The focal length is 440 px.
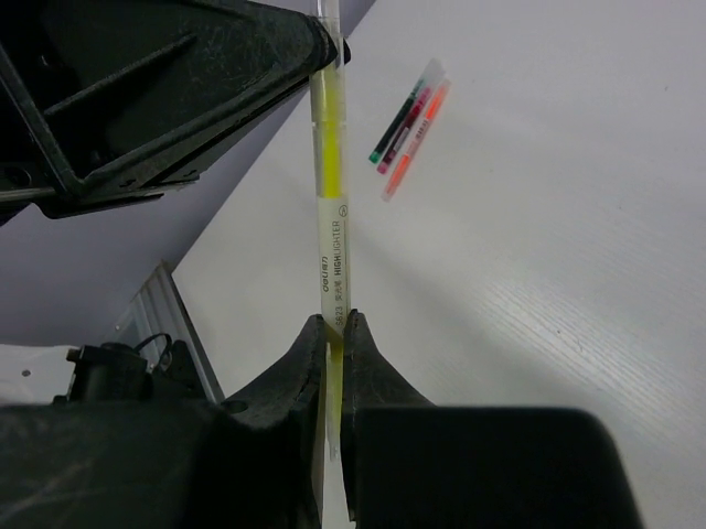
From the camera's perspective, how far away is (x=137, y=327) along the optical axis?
69.5cm

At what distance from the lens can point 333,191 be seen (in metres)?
0.128

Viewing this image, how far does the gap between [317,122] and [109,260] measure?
26.93 inches

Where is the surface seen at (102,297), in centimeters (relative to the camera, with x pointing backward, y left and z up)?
(-71.7, 42.1, -4.9)

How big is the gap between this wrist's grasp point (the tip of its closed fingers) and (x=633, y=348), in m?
0.230

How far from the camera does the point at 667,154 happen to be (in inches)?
12.35

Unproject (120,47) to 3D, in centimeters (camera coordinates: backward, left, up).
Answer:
(-12.3, 6.7, 6.3)

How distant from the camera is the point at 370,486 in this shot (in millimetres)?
30

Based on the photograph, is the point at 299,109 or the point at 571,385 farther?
the point at 299,109

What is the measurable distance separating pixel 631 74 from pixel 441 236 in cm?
20.4

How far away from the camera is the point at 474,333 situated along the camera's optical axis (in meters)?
0.351

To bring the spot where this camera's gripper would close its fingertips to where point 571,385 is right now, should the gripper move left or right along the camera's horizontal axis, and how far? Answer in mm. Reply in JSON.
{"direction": "right", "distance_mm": 152}

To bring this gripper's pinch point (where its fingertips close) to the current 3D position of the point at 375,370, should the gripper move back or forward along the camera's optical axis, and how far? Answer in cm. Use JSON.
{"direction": "back", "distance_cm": 5.6}

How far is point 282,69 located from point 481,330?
11.12 inches

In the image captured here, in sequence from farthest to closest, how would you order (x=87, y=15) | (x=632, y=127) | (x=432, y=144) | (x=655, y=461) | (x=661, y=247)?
(x=432, y=144)
(x=632, y=127)
(x=661, y=247)
(x=655, y=461)
(x=87, y=15)

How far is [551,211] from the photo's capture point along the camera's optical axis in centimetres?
35.2

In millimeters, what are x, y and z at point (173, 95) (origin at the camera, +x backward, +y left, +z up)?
(-122, 51, 49)

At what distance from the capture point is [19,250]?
24.24 inches

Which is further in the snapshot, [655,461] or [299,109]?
[299,109]

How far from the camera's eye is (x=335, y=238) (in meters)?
0.133

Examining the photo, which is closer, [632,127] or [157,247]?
[632,127]

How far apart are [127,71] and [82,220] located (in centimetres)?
61.7

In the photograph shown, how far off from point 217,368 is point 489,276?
34.7 centimetres

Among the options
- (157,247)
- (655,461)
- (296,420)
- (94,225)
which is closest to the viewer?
(296,420)

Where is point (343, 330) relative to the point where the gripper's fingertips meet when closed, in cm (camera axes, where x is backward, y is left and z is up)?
(2.0, -0.2, 0.1)

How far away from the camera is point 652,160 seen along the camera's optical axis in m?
0.319

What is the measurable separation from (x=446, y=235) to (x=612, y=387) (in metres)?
0.186
